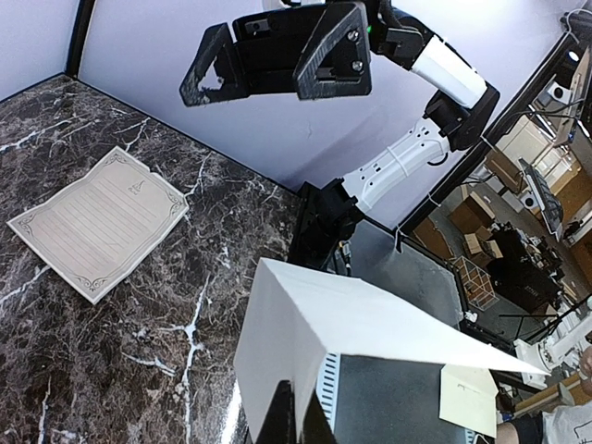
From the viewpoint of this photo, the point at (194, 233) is 51.4cm away.
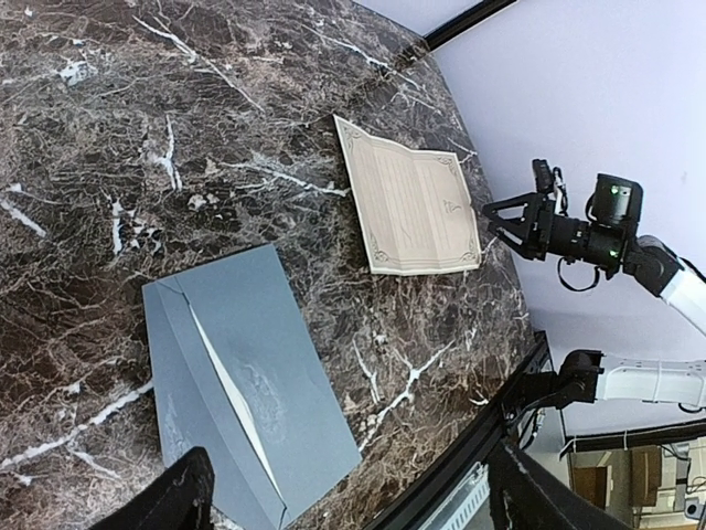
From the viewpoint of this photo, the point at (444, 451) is 41.6cm away.
